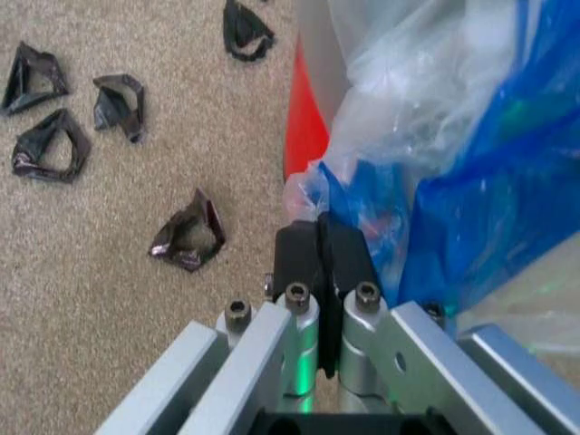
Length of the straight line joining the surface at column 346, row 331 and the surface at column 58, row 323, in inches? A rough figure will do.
~11 in
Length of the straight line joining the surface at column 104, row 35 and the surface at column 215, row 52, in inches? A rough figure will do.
~5 in
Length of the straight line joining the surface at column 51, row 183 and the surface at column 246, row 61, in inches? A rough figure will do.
~9 in
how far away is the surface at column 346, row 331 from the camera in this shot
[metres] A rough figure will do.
0.09 m or so.
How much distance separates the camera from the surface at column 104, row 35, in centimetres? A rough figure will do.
Roughly 32 cm.
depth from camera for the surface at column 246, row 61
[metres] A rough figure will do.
It's roughly 0.34 m from the lens.
